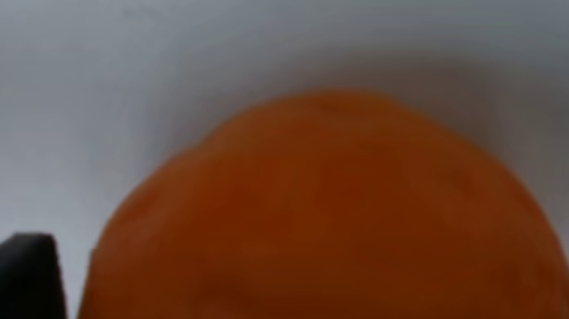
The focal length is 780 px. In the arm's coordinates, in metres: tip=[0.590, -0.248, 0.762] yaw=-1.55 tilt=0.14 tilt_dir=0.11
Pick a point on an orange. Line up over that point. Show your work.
Orange: pixel (332, 236)
Where the gripper would land: (373, 198)
Error right in the image ≈ -0.007 m
Error up in the image ≈ 0.016 m, ignoring height (the point only appears below the landing spot because of the viewpoint)
Image right, in the arm's axes = (cos(yaw), sin(yaw)) = (cos(-1.55), sin(-1.55)) = (0.021, -1.000)
Image up, in the arm's axes = (-sin(yaw), cos(yaw)) = (1.000, 0.021)
Move = error right · image right + error up · image up = -0.007 · (0.021, -1.000) + 0.016 · (1.000, 0.021) = (0.016, 0.007) m
Goal = tip + move = (0.590, -0.248) + (0.016, 0.007) = (0.606, -0.241) m
Distance to move = √(0.016² + 0.007²) = 0.017 m
Lined up before moving (within 0.02 m)? 0.017 < 0.02, so yes
